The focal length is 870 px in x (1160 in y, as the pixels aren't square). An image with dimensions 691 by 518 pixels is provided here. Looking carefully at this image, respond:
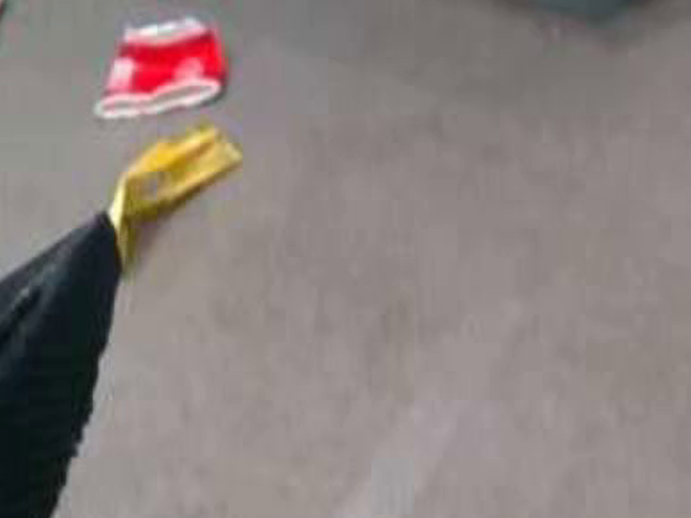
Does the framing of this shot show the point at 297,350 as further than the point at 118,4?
No

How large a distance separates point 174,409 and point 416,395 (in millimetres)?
206

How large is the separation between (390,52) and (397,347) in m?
0.366

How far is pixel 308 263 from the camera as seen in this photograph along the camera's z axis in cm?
82.9

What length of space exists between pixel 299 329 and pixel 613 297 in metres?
0.270

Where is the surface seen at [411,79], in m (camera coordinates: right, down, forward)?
(0.075, -0.151, 0.975)

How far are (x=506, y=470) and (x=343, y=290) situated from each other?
0.216 metres

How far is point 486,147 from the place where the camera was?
0.870 meters

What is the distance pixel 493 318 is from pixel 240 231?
276 millimetres

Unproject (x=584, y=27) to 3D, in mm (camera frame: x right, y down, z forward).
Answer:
(268, -194, 957)

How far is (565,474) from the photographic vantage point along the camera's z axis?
627 millimetres

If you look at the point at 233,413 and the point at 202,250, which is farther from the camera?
the point at 202,250

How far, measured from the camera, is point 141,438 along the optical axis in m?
0.739

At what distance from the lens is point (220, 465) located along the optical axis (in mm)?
706

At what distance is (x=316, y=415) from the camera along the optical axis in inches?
28.11

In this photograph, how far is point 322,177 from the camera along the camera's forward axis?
90.1 cm

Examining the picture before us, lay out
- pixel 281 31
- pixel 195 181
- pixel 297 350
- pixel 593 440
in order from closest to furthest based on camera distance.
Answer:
pixel 593 440
pixel 297 350
pixel 195 181
pixel 281 31

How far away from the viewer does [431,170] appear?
87.0 cm

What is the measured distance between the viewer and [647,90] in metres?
0.865

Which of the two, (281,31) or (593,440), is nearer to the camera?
(593,440)

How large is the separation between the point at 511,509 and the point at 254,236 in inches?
13.99

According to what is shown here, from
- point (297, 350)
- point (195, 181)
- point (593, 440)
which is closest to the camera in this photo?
point (593, 440)

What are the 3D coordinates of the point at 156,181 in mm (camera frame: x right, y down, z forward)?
(-184, -58, 872)
